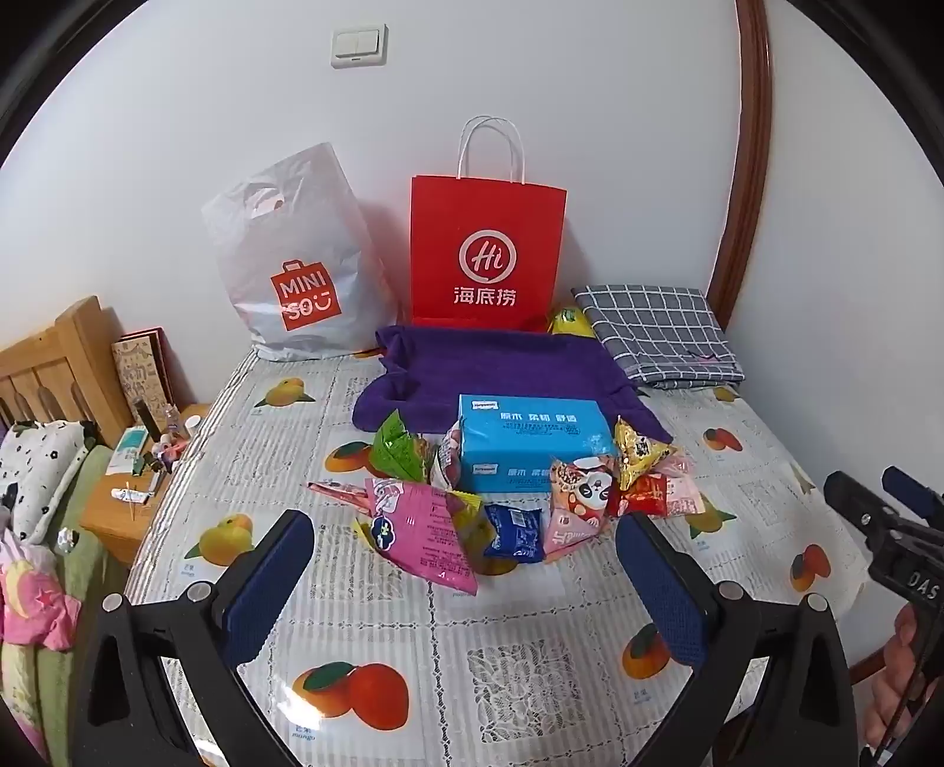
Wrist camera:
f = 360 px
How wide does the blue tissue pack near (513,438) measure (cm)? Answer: Something like 9.6 centimetres.
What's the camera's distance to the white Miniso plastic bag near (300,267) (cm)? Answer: About 43.2 centimetres.
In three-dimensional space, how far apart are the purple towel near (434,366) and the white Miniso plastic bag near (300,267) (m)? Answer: roughly 0.242 metres
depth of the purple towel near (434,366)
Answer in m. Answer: Roughly 0.528 metres from the viewpoint.
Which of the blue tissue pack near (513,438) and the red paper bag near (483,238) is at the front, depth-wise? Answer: The blue tissue pack is in front.
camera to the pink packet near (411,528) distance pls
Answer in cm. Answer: Its depth is about 24.5 centimetres.
